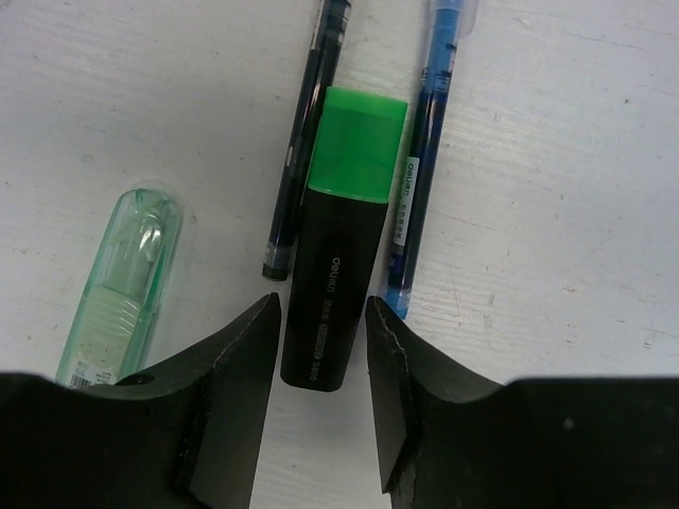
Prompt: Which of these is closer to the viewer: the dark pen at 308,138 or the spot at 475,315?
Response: The dark pen at 308,138.

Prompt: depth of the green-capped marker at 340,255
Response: About 13.6 centimetres.

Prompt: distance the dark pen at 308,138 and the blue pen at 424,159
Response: About 3.9 centimetres.

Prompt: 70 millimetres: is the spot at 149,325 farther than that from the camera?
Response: Yes.

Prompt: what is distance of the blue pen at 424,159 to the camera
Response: About 13.6 centimetres.

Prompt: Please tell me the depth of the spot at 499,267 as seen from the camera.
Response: About 15.4 centimetres.

